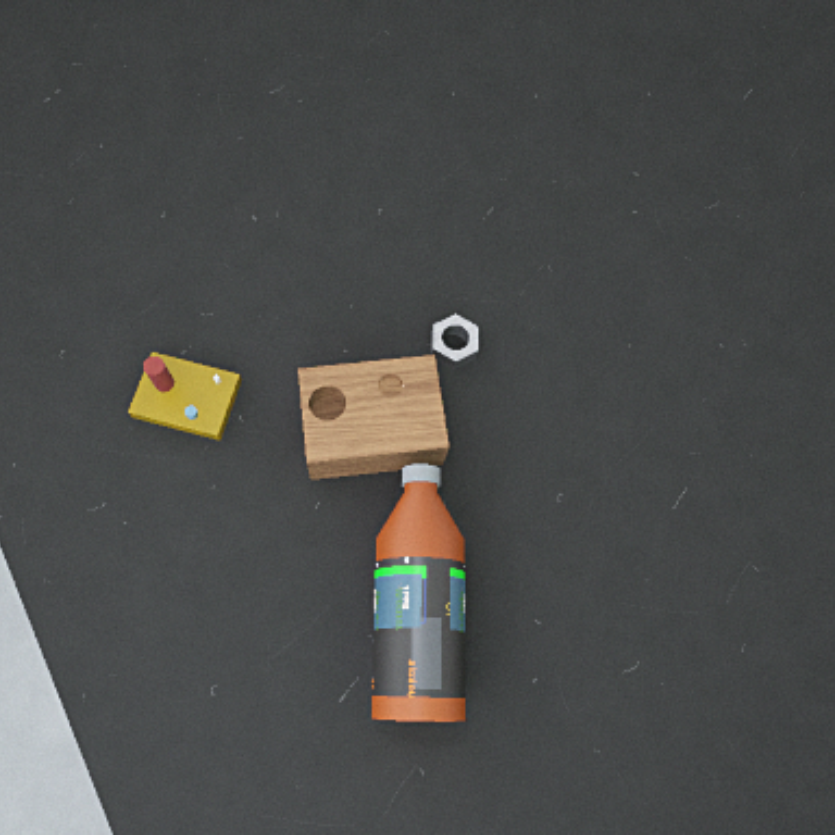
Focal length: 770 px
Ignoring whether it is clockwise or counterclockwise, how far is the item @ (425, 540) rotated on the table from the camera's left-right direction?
89°

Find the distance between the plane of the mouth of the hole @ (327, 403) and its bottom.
0.02m

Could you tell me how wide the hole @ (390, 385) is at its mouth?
0.02m

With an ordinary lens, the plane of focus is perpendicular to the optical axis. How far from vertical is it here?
70°

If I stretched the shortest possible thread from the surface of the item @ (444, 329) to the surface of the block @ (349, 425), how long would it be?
0.02m

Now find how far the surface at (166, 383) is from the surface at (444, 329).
0.24m

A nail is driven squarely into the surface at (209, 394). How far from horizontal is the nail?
89°

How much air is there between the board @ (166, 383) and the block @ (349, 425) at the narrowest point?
0.05m

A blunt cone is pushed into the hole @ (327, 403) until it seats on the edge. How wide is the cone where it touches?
0.03m

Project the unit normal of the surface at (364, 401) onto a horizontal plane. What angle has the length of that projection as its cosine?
90°

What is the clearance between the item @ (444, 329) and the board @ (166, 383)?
0.17m

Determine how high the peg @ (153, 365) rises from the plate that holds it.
0.04m

